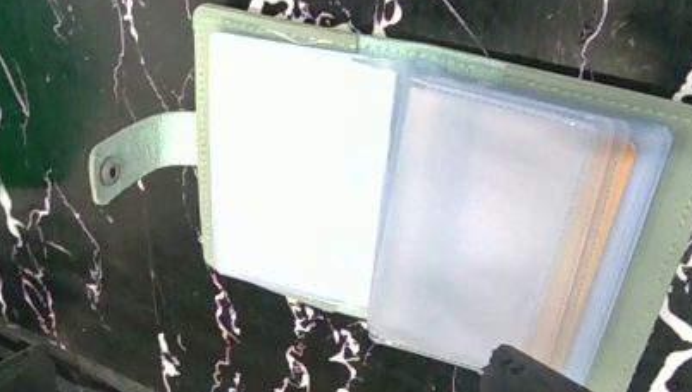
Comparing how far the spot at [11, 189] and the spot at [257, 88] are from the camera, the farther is the spot at [11, 189].
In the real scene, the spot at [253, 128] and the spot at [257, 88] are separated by 0.014 meters, point to point.
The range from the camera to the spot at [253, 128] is 0.246 meters.
